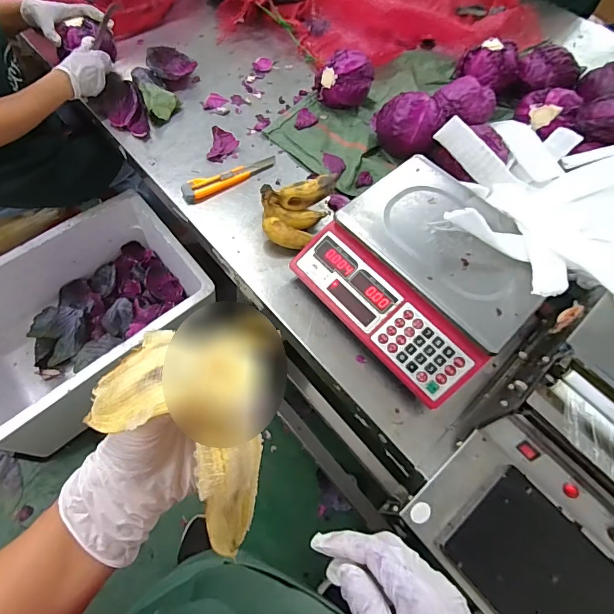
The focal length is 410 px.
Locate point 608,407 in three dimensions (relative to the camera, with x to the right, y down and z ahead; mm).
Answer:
(317, 99, 529)

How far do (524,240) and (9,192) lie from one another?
1.06 m

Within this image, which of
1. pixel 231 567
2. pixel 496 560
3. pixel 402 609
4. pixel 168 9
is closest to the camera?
pixel 402 609

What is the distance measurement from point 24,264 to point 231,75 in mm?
751

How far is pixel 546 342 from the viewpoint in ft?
2.07

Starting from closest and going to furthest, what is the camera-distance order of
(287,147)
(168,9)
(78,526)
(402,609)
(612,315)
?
(78,526) < (402,609) < (612,315) < (287,147) < (168,9)

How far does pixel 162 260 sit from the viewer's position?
123.3cm

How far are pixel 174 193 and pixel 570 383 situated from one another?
656 millimetres

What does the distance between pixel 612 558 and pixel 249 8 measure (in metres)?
1.17

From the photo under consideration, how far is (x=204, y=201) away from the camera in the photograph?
0.75 meters

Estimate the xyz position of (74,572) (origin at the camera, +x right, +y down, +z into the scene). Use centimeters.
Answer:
(-15.8, 17.4, 28.1)

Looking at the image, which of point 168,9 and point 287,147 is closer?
point 287,147

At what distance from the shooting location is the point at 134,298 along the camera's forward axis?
45.13 inches

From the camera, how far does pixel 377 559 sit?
1.076 feet

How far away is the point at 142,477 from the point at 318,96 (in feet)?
2.84

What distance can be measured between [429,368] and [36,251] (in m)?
1.00

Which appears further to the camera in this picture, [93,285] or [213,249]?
[93,285]

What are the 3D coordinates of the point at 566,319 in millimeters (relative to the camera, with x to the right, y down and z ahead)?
(343, 5, 637)

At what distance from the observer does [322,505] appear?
4.428 feet

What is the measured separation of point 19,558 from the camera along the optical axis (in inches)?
10.97

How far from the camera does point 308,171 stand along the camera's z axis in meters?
0.81

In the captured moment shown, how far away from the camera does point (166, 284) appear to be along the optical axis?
118.6cm

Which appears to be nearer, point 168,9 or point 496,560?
point 496,560
